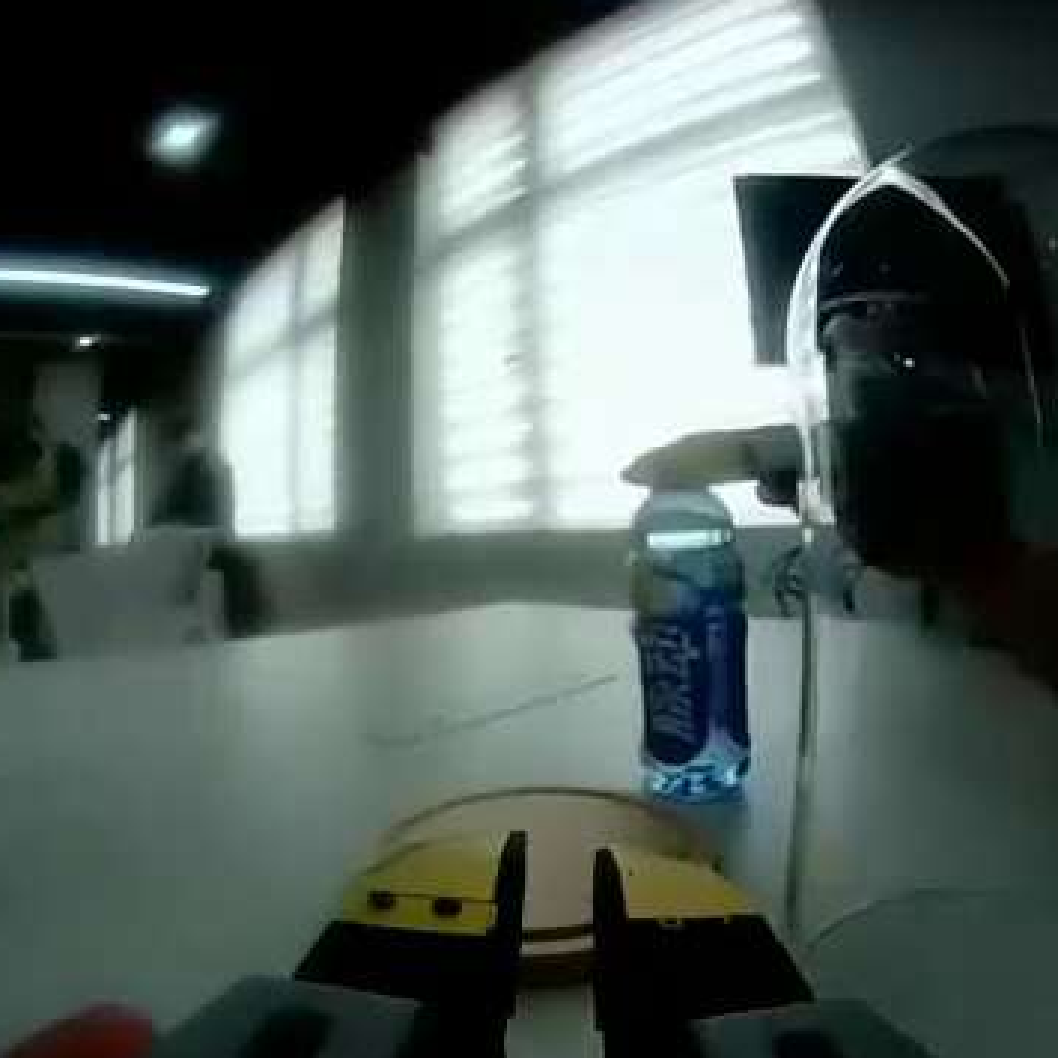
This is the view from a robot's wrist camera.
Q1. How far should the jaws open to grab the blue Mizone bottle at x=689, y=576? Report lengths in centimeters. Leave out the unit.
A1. 6.4

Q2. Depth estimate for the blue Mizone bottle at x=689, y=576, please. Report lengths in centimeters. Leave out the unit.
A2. 35.0

